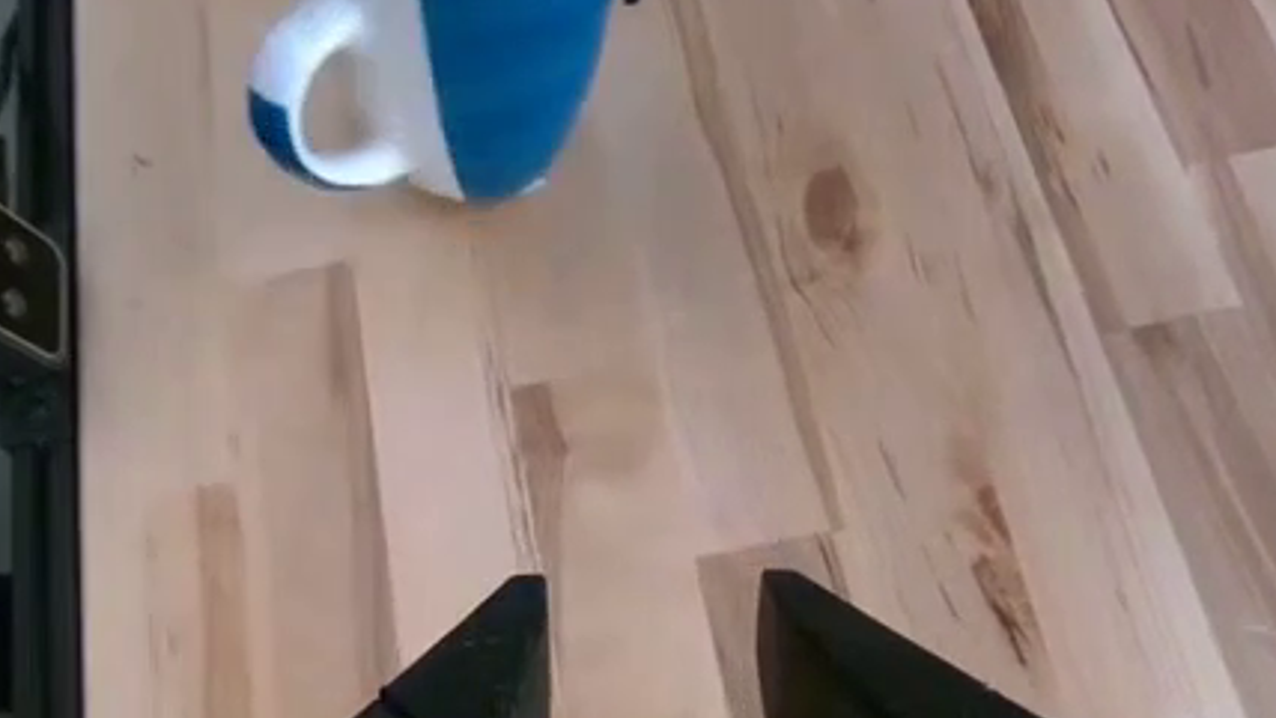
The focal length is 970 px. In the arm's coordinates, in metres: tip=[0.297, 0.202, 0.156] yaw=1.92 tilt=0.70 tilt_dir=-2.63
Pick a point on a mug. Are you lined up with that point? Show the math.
Mug: at (460, 46)
Where the gripper would land if it went straight down: (694, 714)
Offset right in the image ≈ -0.049 m
Offset up in the image ≈ 0.154 m
Image right, in the arm's axes = (cos(yaw), sin(yaw)) = (cos(1.92), sin(1.92)) = (-0.342, 0.940)
Image up, in the arm's axes = (-sin(yaw), cos(yaw)) = (-0.940, -0.342)
Move = offset right × image right + offset up × image up = -0.049 × (-0.342, 0.940) + 0.154 × (-0.940, -0.342) = (-0.128, -0.099) m
Target = tip + move = (0.297, 0.202) + (-0.128, -0.099) = (0.169, 0.103) m
Distance to move = √((-0.128)² + (-0.099)²) = 0.162 m
Lined up (within 0.02 m)? 0.162 ≥ 0.02, so no
